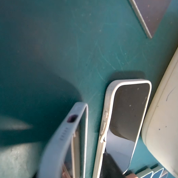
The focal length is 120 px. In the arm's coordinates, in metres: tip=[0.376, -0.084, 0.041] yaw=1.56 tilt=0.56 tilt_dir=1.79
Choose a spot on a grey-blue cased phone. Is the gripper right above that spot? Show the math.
Grey-blue cased phone: pixel (65, 148)
Spot straight below the gripper: (65, 134)
Offset right in the image ≈ -0.018 m
Offset up in the image ≈ 0.028 m (measured parallel to the ground, though from here the point appears below the landing spot)
Image right, in the arm's axes = (cos(yaw), sin(yaw)) = (cos(1.56), sin(1.56)) = (0.011, 1.000)
Image up, in the arm's axes = (-sin(yaw), cos(yaw)) = (-1.000, 0.011)
Move = offset right × image right + offset up × image up = -0.018 × (0.011, 1.000) + 0.028 × (-1.000, 0.011) = (-0.028, -0.018) m
Target = tip + move = (0.376, -0.084) + (-0.028, -0.018) = (0.348, -0.102) m
Distance to move = √((-0.028)² + (-0.018)²) = 0.033 m
Lined up (within 0.02 m)? 0.033 ≥ 0.02, so no
